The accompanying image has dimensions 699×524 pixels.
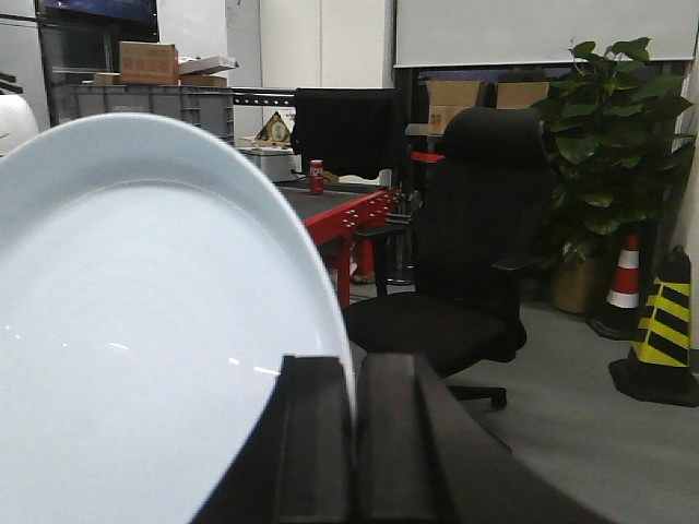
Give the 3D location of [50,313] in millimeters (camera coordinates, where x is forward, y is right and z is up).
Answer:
(190, -103, -24)

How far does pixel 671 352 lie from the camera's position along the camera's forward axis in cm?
206.9

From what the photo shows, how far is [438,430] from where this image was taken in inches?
3.42

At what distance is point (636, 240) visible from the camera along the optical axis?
2513 millimetres

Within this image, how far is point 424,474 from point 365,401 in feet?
0.063

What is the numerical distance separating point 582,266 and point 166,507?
9.319ft

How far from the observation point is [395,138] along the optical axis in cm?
207.2

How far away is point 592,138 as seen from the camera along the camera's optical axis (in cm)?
249.9

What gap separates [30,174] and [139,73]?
208.4cm

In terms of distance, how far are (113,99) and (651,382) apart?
7.717 ft

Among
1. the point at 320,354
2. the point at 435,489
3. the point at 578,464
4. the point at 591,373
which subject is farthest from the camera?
the point at 591,373

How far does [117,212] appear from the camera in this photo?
192 millimetres

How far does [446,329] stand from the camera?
1678 millimetres

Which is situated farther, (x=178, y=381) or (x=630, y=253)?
(x=630, y=253)

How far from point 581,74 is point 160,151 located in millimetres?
2815

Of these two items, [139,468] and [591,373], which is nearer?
[139,468]

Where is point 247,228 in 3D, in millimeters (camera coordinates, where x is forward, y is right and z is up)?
(174, -32, 5)

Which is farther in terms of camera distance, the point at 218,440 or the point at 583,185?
the point at 583,185

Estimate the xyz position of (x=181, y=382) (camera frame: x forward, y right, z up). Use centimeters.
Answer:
(17.1, -5.2, -4.4)

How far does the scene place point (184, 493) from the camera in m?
0.163

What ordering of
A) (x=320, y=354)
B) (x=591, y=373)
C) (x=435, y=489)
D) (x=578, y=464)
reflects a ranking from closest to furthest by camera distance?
(x=435, y=489) → (x=320, y=354) → (x=578, y=464) → (x=591, y=373)

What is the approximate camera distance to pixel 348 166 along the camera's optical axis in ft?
7.316

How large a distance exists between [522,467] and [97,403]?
147mm
